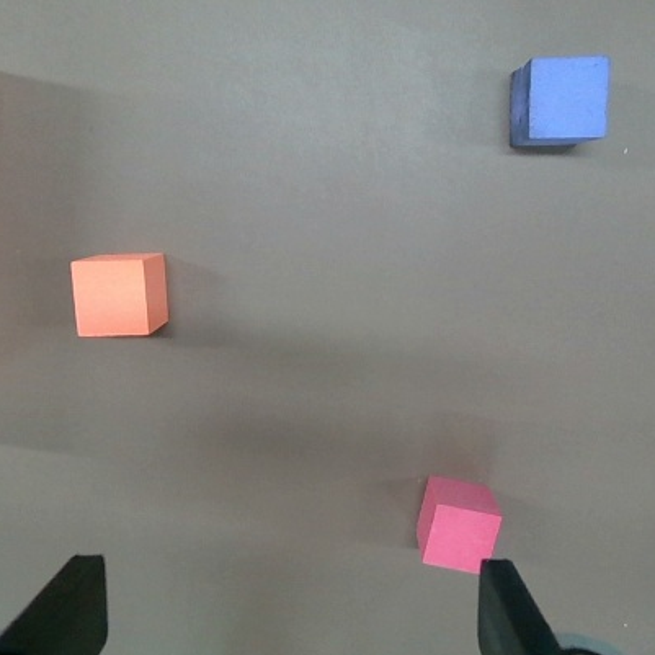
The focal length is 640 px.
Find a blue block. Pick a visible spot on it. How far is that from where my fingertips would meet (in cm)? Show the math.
Where the fingertips would meet: pixel (295, 573), depth: about 16.4 cm
Blue block: pixel (561, 93), depth: about 47.2 cm
Forward = object depth - fingertip depth = 47.2 - 16.4 = 30.8 cm
Right of the fingertips: about 18.0 cm
Down from the fingertips: about -24.2 cm
Total distance = sqrt(forward^2 + right^2 + down^2) = sqrt(30.8^2 + 18.0^2 + (-24.2)^2) = 43.1 cm
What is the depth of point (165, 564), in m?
0.627
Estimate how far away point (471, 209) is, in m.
0.551
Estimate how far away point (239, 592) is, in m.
0.632
